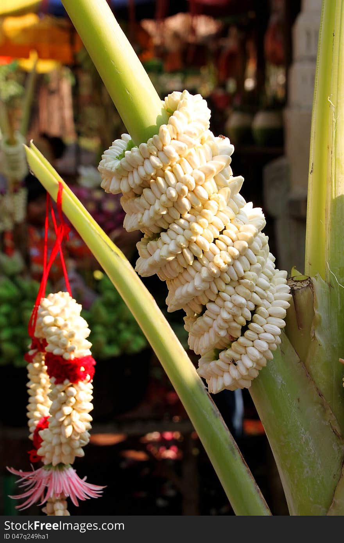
The thick green stalk seen at (165, 351) is at a depth of 62 cm.
Of the large flower garland seen at (201, 240) and the red string cord seen at (54, 253), the one in front from the camera's view is the large flower garland.
From the lens, the hanging flower garland seen at (56, 393) is about 65 cm away.
